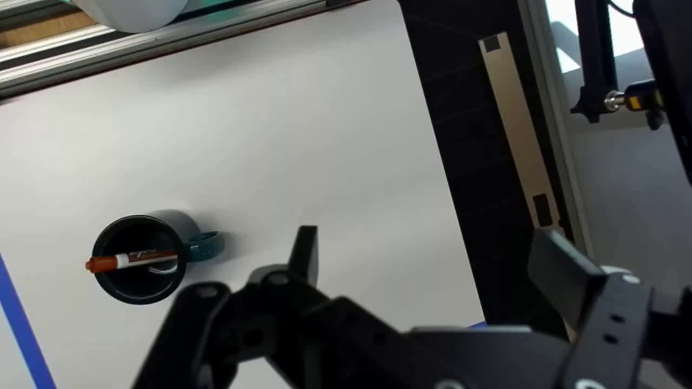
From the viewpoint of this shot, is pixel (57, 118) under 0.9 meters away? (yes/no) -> yes
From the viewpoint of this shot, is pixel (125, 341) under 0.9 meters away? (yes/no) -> yes
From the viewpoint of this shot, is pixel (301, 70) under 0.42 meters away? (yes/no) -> no
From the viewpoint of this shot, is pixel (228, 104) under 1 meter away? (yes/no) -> yes
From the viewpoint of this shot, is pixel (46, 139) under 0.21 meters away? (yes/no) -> no
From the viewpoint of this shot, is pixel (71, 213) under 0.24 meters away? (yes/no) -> no
